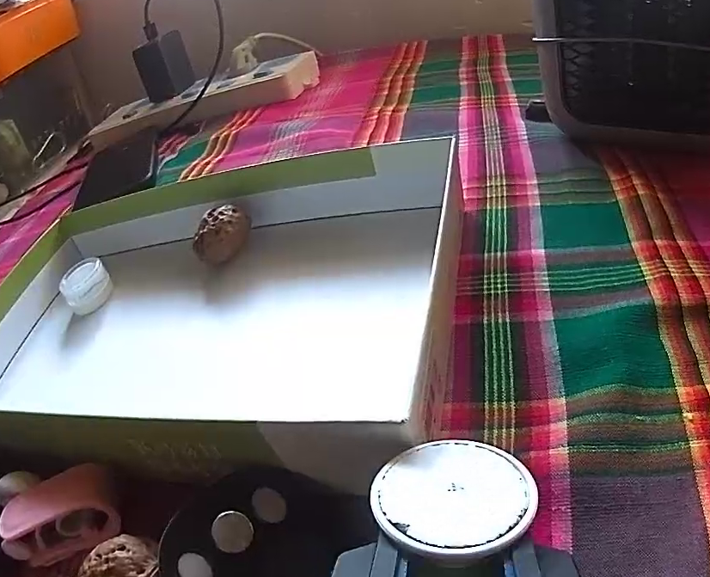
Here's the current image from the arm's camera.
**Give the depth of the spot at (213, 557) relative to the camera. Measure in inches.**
Approx. 4.6 in.

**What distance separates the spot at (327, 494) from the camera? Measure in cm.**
Approx. 13.3 cm.

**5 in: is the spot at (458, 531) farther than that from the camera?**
No.

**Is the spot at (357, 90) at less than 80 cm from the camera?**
Yes.

